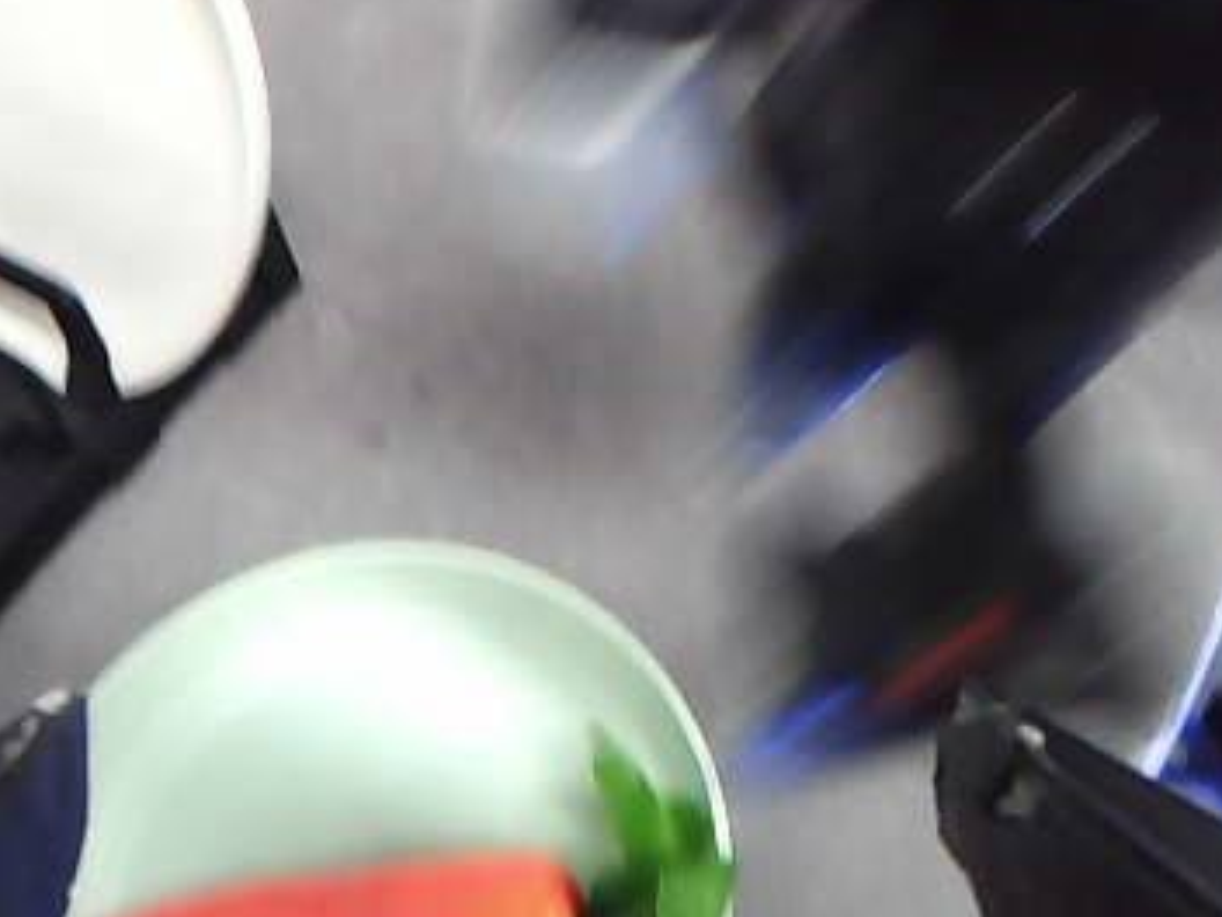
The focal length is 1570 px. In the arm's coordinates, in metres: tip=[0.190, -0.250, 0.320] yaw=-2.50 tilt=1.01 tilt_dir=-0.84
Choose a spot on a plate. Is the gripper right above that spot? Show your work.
Plate: pixel (324, 738)
Going straight down, the gripper lands: below the picture
Gap right in the picture ≈ -0.104 m
Gap up in the picture ≈ 0.149 m
Picture right, in the arm's axes = (cos(yaw), sin(yaw)) = (cos(-2.50), sin(-2.50)) = (-0.801, -0.598)
Picture up, in the arm's axes = (-sin(yaw), cos(yaw)) = (0.598, -0.801)
Move = gap right · picture right + gap up · picture up = -0.104 · (-0.801, -0.598) + 0.149 · (0.598, -0.801) = (0.172, -0.057) m
New position = tip + move = (0.190, -0.250) + (0.172, -0.057) = (0.362, -0.307) m
Length of the move = √(0.172² + (-0.057)²) = 0.181 m
Lined up (within 0.02 m)? 0.181 ≥ 0.02, so no
